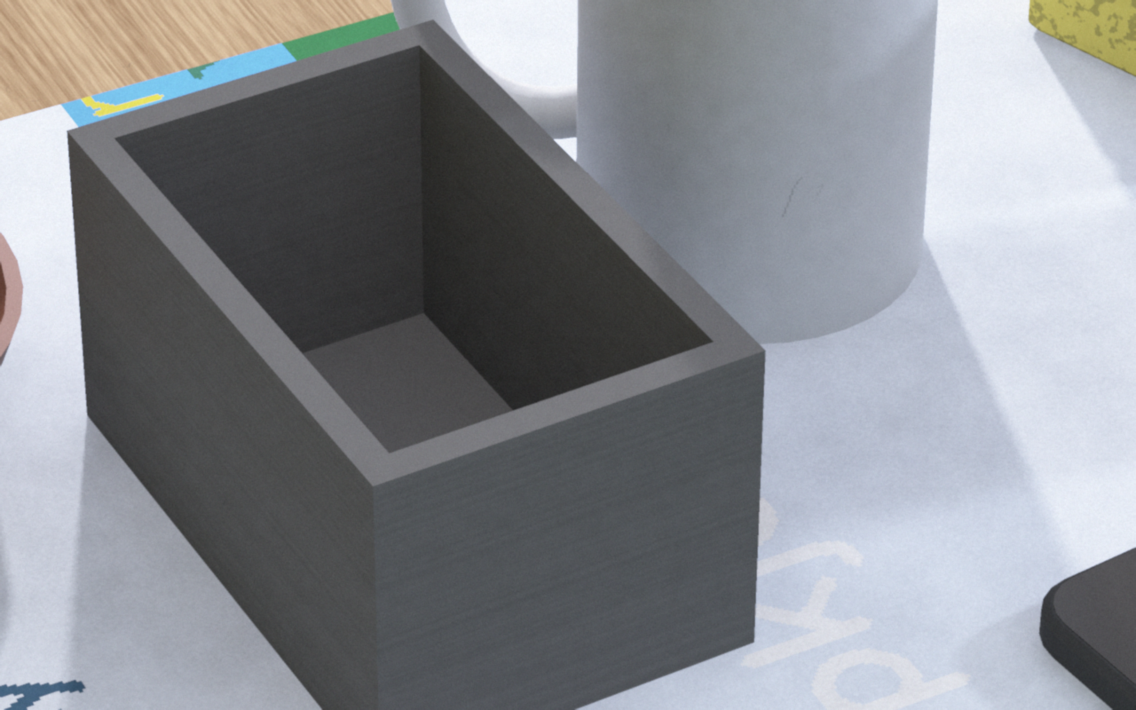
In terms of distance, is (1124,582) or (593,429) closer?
(593,429)

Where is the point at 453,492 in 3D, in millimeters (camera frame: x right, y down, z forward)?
(-18, 22, 745)

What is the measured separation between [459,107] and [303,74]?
1.11 inches

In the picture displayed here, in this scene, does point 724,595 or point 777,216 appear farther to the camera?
point 777,216

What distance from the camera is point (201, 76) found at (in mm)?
940

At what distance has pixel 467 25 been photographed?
37.62 inches

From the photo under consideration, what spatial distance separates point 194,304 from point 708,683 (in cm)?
10.8

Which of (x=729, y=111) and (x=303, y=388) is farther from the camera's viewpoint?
(x=729, y=111)

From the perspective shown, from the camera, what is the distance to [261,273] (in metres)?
0.846

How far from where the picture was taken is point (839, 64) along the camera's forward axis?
32.89 inches

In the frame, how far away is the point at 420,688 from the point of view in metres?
0.765

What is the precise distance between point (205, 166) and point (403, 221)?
0.153 feet

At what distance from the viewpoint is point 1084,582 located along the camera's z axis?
0.802 metres

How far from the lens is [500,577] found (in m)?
0.761

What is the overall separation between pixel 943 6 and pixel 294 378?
0.250 metres

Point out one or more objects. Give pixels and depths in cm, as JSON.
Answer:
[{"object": "bin", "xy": [422, 339], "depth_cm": 86.5}]

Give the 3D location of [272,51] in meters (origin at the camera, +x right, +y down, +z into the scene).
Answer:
(-0.060, -0.061, 0.947)

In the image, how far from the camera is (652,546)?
77.5 centimetres
